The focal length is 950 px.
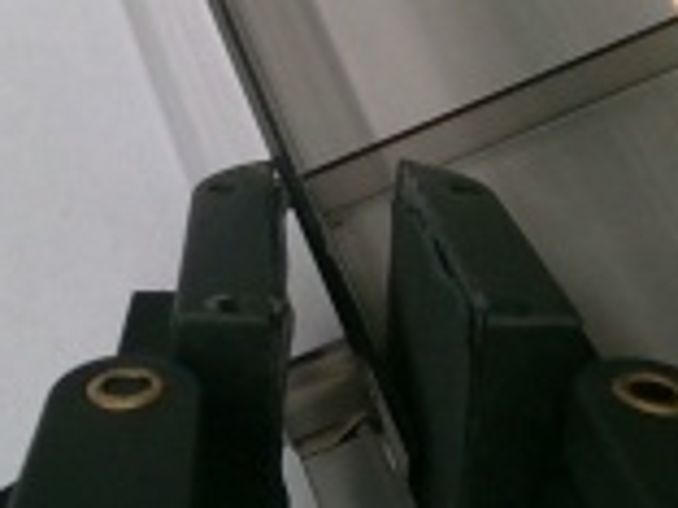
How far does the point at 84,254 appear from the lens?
12.7 centimetres

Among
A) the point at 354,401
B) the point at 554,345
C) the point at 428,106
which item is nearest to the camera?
the point at 554,345

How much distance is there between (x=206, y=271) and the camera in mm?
78

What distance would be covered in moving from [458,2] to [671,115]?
3.2 cm

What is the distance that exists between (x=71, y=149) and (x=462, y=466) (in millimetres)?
78

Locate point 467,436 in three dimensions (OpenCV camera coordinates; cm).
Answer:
(1.0, 1.4, 7.5)

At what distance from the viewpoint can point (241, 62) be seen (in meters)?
0.131

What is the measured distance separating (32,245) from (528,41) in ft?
0.242

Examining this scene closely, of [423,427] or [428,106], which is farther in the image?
[428,106]

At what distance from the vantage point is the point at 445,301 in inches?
3.10

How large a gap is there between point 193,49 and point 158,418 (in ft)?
0.266

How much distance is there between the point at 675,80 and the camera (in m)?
0.129

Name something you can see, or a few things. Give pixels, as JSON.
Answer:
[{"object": "smoky transparent plastic pulled-out drawer", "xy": [536, 41]}]

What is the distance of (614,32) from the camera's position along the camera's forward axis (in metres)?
0.130

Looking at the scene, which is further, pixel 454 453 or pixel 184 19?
pixel 184 19

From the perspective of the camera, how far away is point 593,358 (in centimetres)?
7.3

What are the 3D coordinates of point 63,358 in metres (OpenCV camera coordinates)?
(-0.037, 0.014, 0.124)

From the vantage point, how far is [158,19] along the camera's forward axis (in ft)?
0.440
